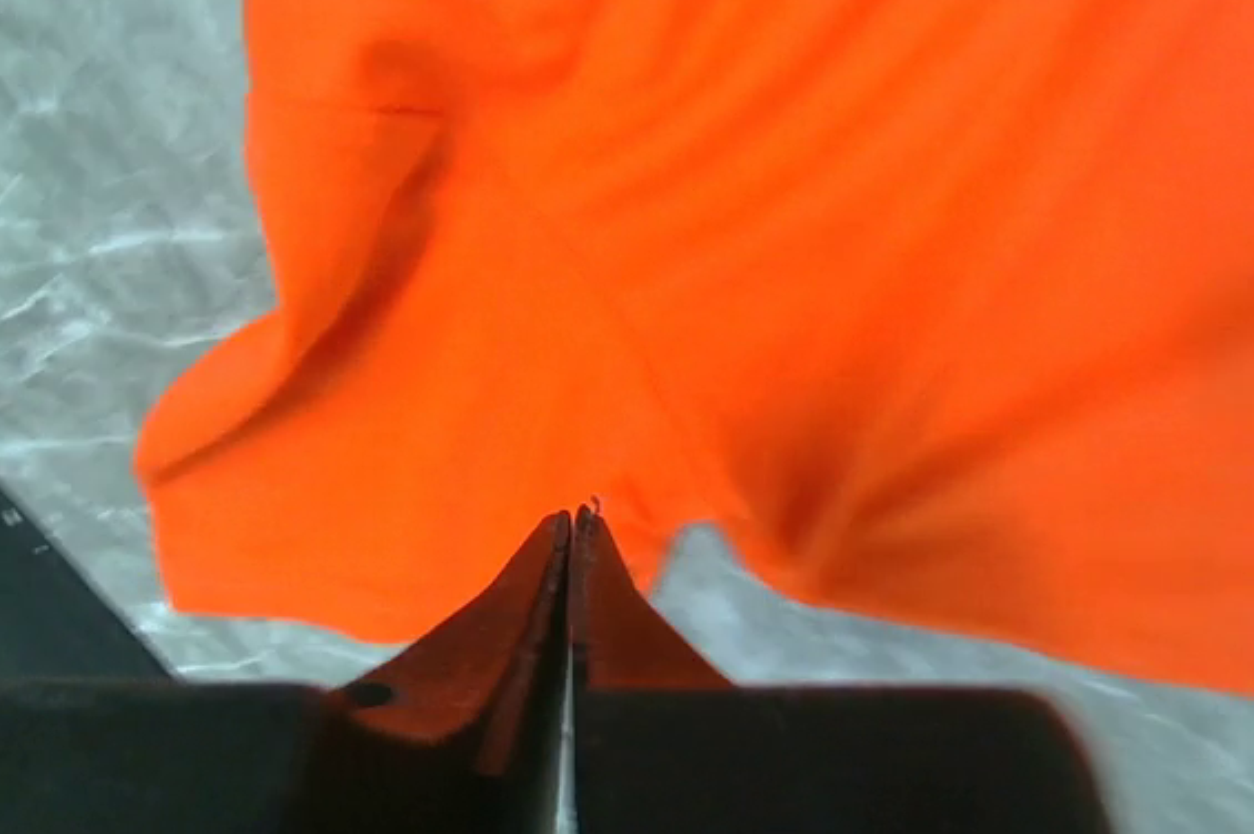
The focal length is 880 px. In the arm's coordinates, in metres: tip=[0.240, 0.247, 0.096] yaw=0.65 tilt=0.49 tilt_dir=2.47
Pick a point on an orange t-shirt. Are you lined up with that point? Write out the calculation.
Orange t-shirt: pixel (848, 231)
Where the gripper would land: (626, 382)
Gap right in the image ≈ 0.050 m
Gap up in the image ≈ 0.038 m
Image right, in the arm's axes = (cos(yaw), sin(yaw)) = (cos(0.65), sin(0.65)) = (0.796, 0.605)
Image up, in the arm's axes = (-sin(yaw), cos(yaw)) = (-0.605, 0.796)
Move = gap right · image right + gap up · image up = 0.050 · (0.796, 0.605) + 0.038 · (-0.605, 0.796) = (0.017, 0.060) m
Goal = tip + move = (0.240, 0.247) + (0.017, 0.060) = (0.257, 0.307) m
Length of the move = √(0.017² + 0.060²) = 0.062 m
Lined up (within 0.02 m)? 0.062 ≥ 0.02, so no
